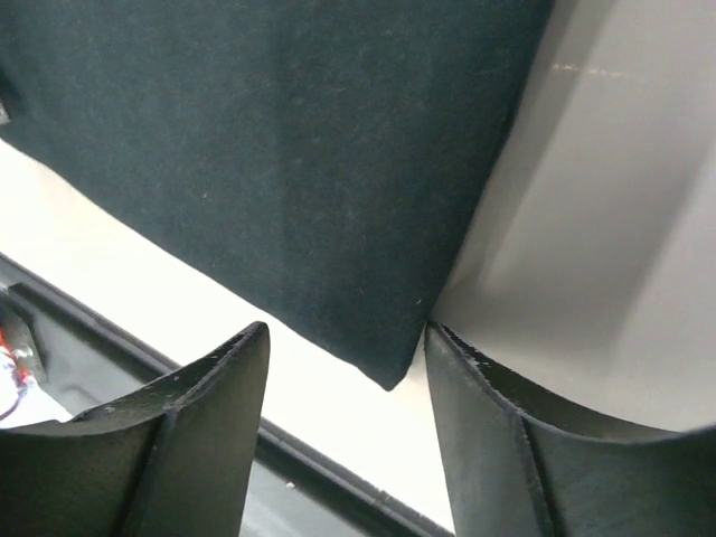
Is the black cloth at x=304, y=148 on the left or right of the gripper as seen in the photo?
left

Along the gripper's forward direction, how far do the fingertips have left to the black cloth at x=304, y=148? I need it in millimetres.
37

